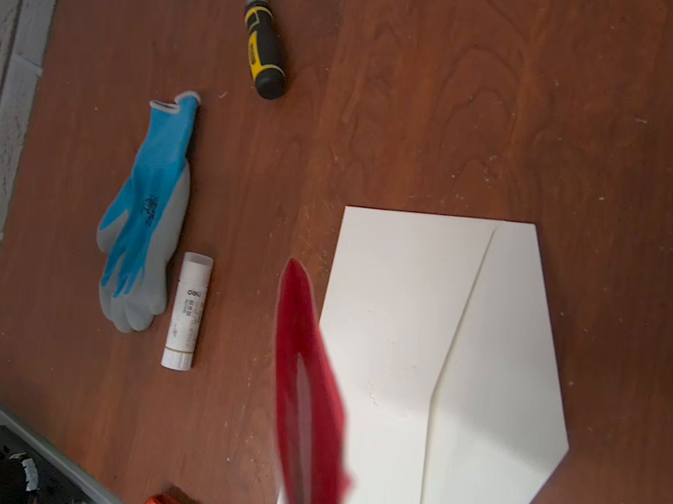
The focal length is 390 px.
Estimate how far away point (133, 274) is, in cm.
37.8
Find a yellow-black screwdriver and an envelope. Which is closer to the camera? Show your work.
Yellow-black screwdriver: pixel (263, 43), depth ≈ 32.4 cm
Envelope: pixel (434, 323), depth ≈ 25.0 cm
Comparison: 25.0 < 32.4
Answer: envelope
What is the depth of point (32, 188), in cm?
55.0
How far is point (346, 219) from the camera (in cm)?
29.1
